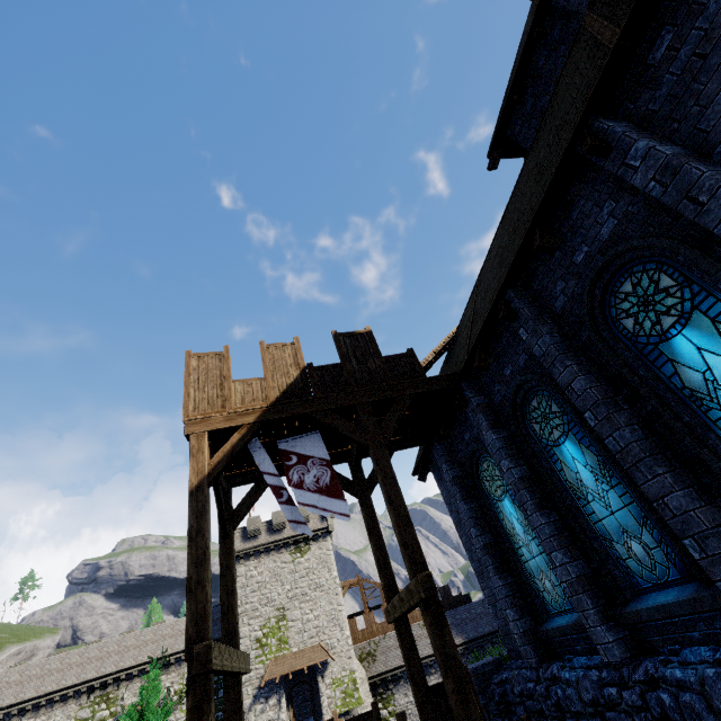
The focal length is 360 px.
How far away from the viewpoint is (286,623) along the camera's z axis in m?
33.2

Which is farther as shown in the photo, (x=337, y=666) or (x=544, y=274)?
(x=337, y=666)

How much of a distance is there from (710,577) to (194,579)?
292 inches

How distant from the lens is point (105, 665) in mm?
32094

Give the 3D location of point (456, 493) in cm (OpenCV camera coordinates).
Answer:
(284, 394, 1064)

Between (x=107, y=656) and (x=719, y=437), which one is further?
(x=107, y=656)

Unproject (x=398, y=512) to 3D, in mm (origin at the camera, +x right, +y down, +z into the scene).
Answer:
(759, 3047, 7250)

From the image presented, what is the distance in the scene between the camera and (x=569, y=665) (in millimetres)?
7312

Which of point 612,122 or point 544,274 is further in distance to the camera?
point 544,274

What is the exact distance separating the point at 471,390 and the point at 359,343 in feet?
10.8

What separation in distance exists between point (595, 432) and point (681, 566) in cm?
208

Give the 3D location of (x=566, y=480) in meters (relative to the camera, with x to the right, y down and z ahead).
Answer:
(4.05, 2.36, 7.10)

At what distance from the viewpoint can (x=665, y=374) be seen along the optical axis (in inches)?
198

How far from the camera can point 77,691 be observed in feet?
102

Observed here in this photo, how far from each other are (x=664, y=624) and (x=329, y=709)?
3542 cm

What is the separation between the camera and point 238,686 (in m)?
7.46

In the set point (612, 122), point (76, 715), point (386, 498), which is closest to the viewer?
point (612, 122)

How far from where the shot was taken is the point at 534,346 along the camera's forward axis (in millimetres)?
6688

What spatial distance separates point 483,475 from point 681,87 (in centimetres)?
863

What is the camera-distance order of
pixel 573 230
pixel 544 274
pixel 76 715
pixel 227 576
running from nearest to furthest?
pixel 573 230 → pixel 544 274 → pixel 227 576 → pixel 76 715

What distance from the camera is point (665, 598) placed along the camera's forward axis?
5.30 m

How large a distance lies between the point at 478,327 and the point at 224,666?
26.5ft

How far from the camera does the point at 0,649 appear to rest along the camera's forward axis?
5984 cm
